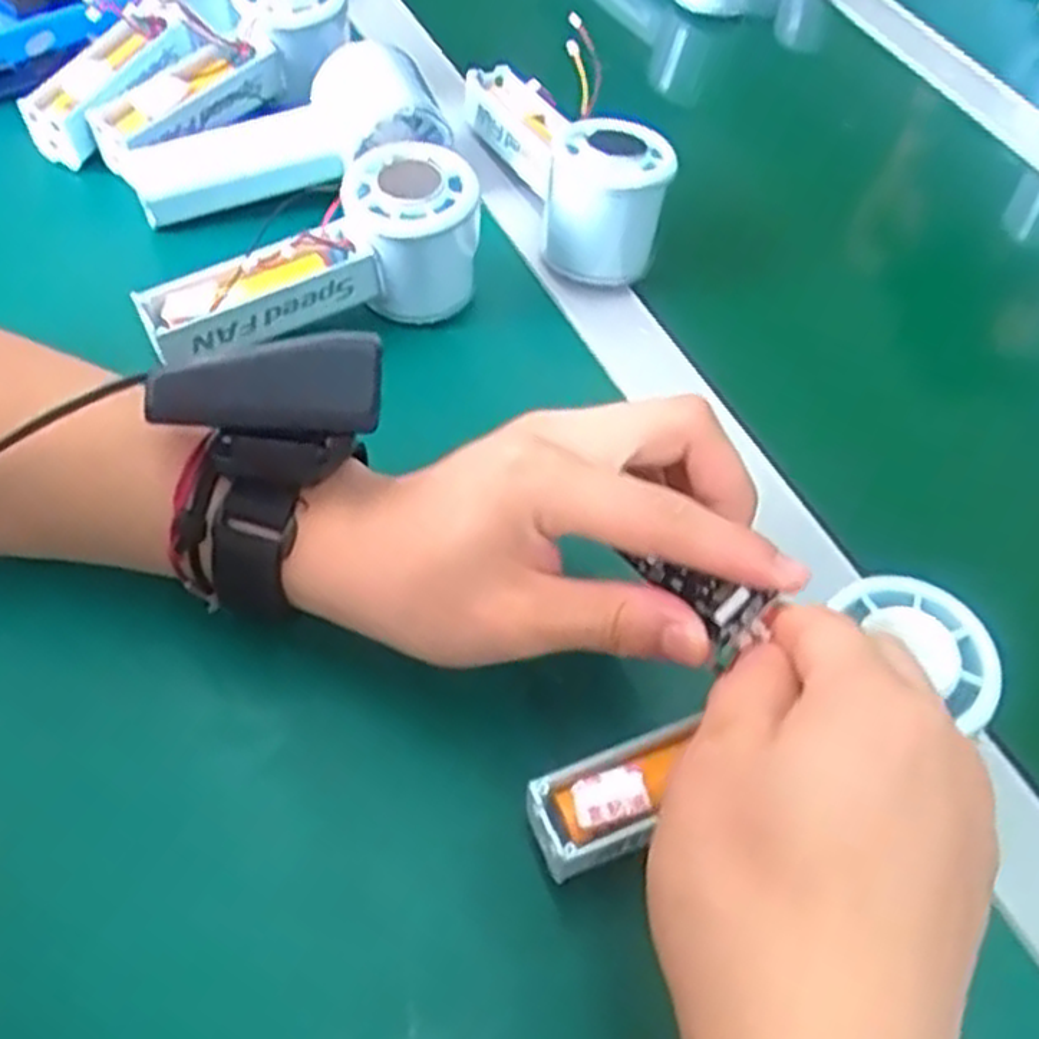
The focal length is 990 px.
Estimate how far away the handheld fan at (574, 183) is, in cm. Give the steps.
Edge pixels: (465, 80), (677, 173)
Actual span ≈ 11.6 cm
Apparent span = sqrt((677 - 465)^2 + (173 - 80)^2) = 232 px
Distance from the camera = focal length * actual span / apparent span = 990 * 11.6 / 232 = 49.5 cm
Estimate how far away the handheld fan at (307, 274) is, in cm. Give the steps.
Edge pixels: (131, 294), (479, 237)
Actual span ≈ 15.1 cm
Apparent span = sqrt((479 - 131)^2 + (294 - 237)^2) = 353 px
Distance from the camera = focal length * actual span / apparent span = 990 * 15.1 / 353 = 42.3 cm
